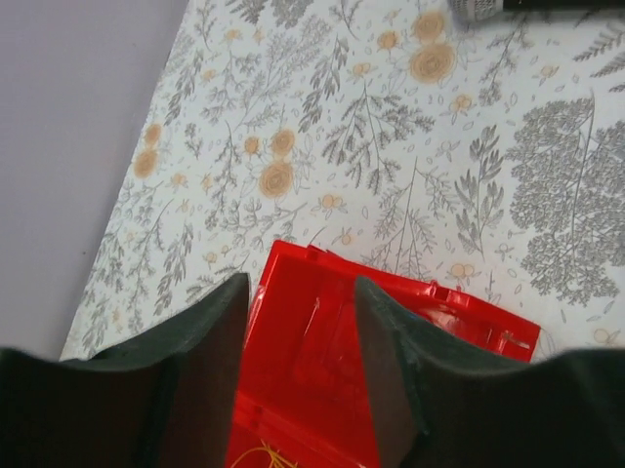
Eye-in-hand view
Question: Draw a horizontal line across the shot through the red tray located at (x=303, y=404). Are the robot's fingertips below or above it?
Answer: above

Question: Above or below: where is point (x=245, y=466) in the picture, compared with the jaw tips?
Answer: below

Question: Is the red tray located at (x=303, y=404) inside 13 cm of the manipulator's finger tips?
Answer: no

